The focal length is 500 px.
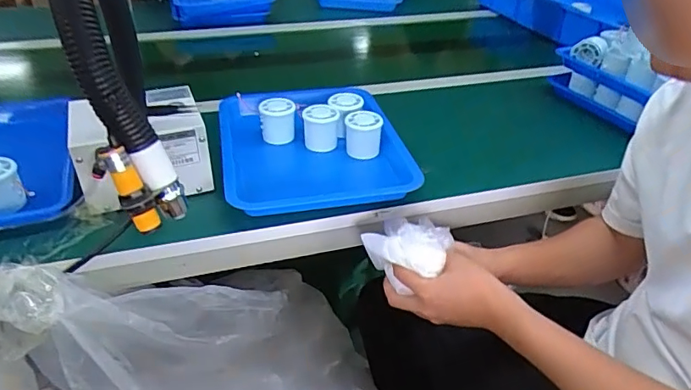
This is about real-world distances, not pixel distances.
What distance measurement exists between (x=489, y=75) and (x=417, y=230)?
58.7cm

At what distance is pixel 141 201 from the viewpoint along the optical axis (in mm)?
368

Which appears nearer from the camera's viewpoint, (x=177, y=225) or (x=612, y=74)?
(x=177, y=225)

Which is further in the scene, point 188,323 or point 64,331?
point 188,323

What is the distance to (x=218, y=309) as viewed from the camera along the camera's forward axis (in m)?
0.62

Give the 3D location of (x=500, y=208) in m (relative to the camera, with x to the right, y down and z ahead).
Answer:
(0.225, 0.019, 0.733)

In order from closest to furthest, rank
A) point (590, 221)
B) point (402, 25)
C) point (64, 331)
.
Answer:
point (64, 331) < point (590, 221) < point (402, 25)

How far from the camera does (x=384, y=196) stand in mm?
663

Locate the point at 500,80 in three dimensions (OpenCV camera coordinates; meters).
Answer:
(0.310, -0.229, 1.009)

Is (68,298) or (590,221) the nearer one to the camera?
(68,298)

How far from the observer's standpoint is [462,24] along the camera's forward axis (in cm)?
140.1

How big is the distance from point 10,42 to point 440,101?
34.31 inches

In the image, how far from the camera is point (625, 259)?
681mm

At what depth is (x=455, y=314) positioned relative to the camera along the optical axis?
1.789 ft

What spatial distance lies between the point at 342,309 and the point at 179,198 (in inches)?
38.51

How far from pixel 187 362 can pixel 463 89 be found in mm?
708

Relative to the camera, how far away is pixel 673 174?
22.83 inches

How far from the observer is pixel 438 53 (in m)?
1.21

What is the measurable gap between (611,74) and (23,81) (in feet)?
3.78

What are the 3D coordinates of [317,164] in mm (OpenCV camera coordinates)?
(-44, -48, 801)

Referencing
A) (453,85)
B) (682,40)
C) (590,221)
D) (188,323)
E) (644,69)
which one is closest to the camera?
(682,40)

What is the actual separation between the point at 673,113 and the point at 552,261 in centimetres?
22.9

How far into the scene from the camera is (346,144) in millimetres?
764
